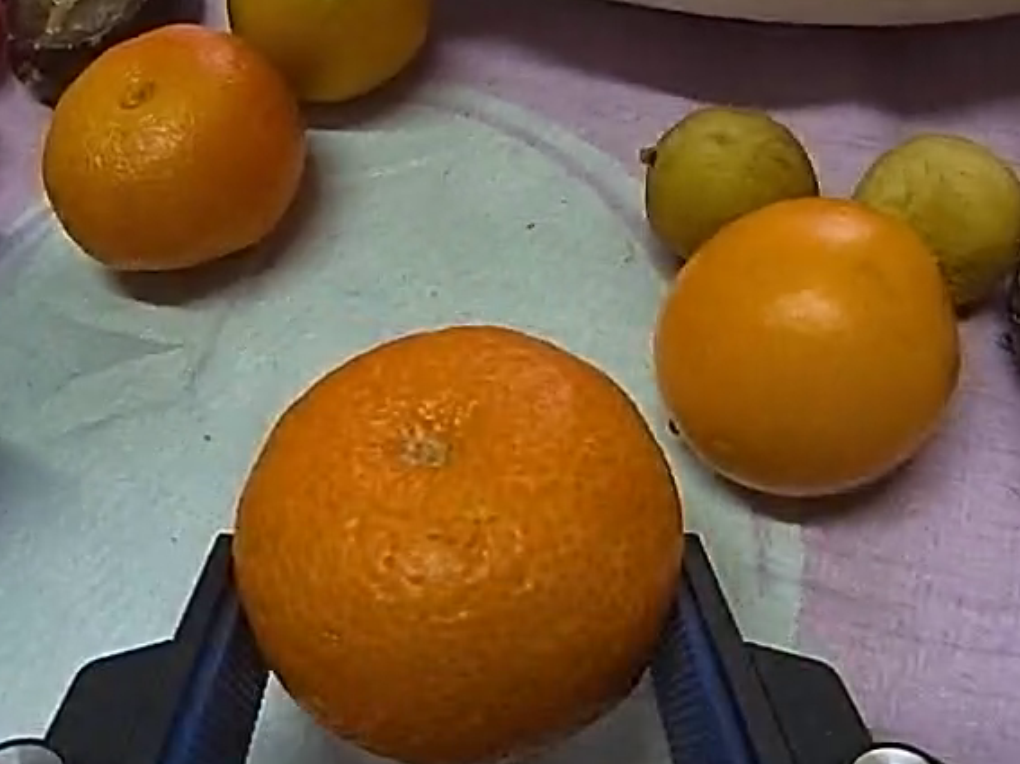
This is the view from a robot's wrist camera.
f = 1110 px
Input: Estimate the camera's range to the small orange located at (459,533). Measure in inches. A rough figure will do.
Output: Around 4 inches.
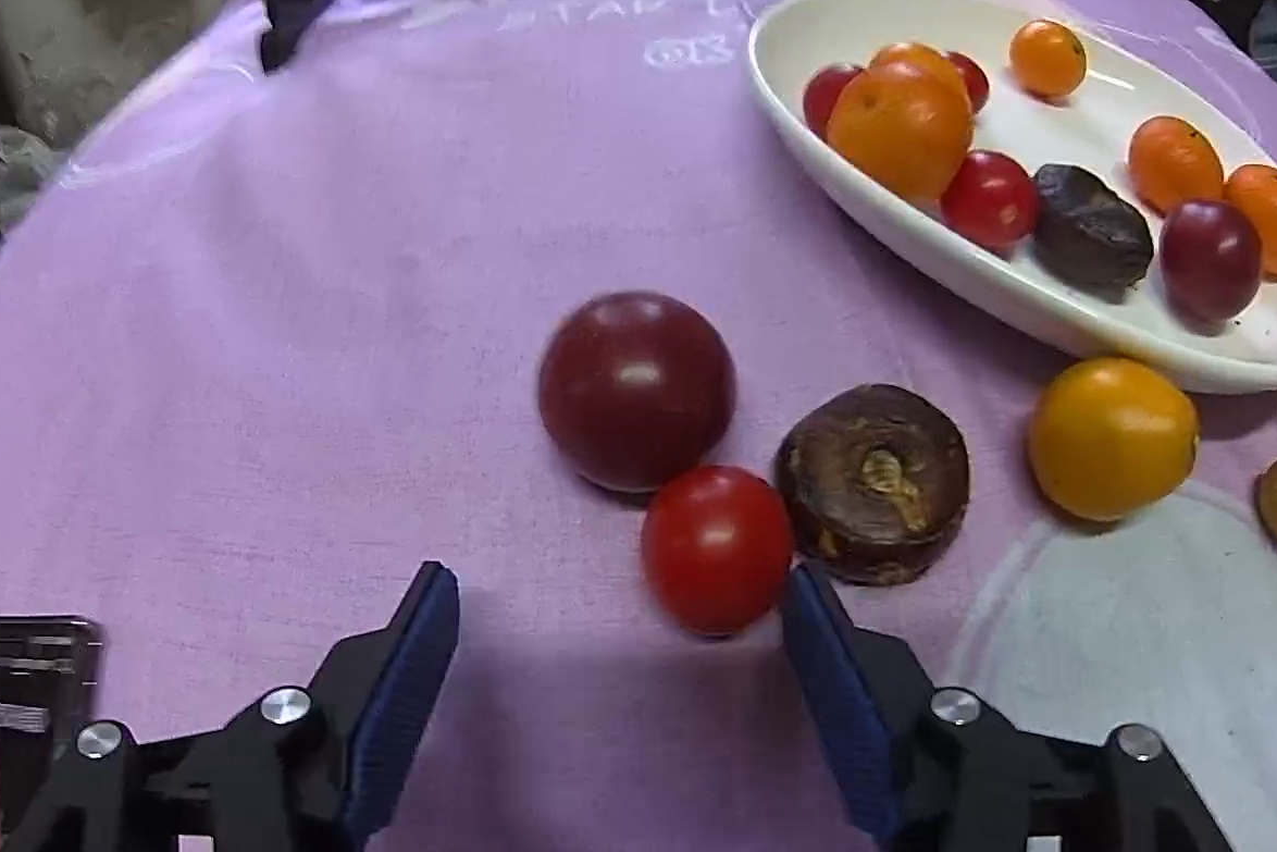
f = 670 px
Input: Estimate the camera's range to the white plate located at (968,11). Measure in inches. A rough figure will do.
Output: Around 10 inches.
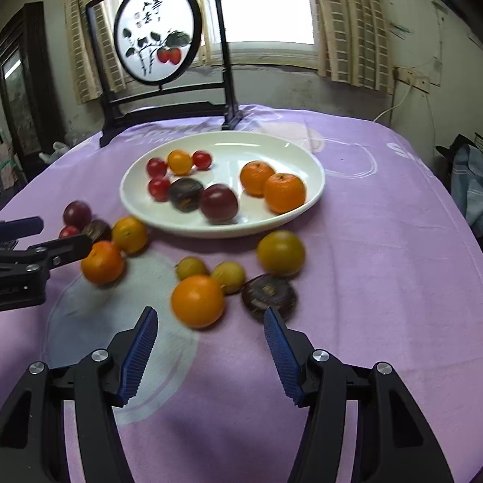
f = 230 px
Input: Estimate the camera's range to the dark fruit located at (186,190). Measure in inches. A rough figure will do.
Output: Around 10 inches.
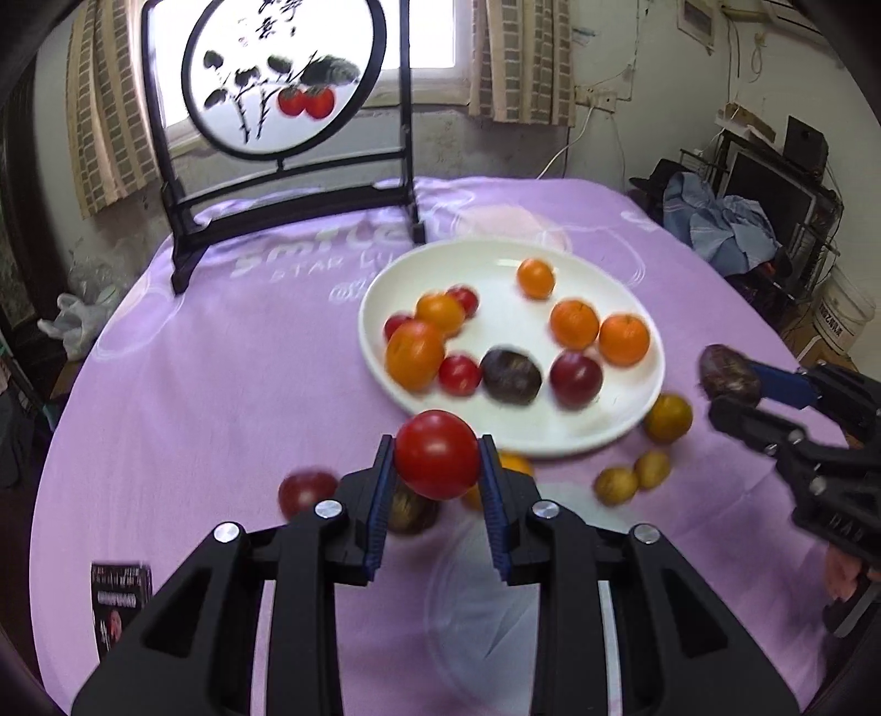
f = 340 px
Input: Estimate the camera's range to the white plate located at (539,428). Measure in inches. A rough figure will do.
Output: Around 9 inches.
